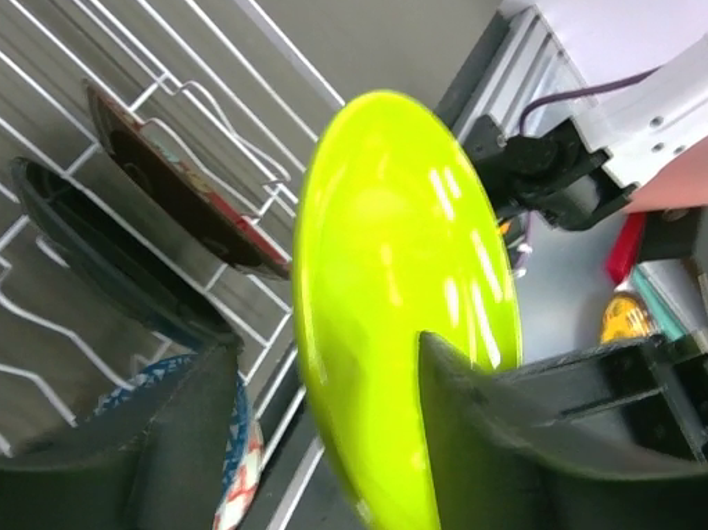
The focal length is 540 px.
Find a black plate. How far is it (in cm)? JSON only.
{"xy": [100, 251], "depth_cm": 23.8}
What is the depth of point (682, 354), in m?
0.219
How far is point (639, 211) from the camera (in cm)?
75.7
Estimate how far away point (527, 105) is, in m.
0.647
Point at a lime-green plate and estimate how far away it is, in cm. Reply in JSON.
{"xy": [399, 251], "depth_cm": 20.4}
